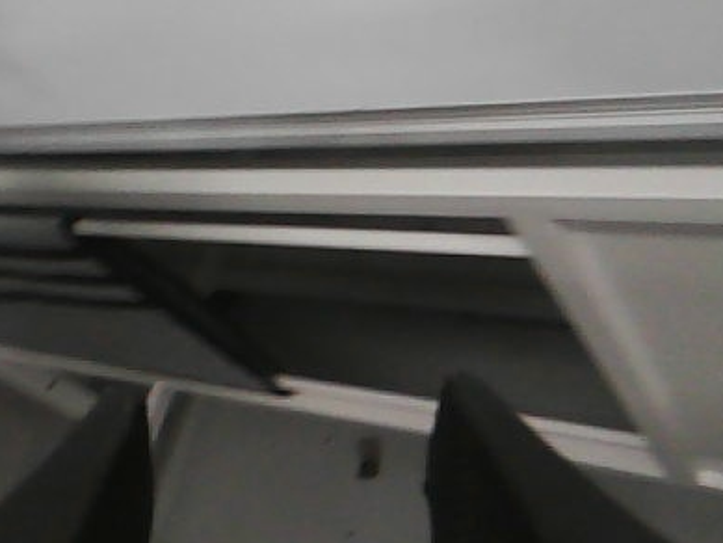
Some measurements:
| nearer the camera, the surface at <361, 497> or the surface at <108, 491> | surface at <108, 491> |
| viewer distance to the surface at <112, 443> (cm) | 9.4 |
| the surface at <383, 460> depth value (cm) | 125.4 |
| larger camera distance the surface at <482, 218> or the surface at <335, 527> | surface at <335, 527> |
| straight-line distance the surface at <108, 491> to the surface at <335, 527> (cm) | 119.2 |
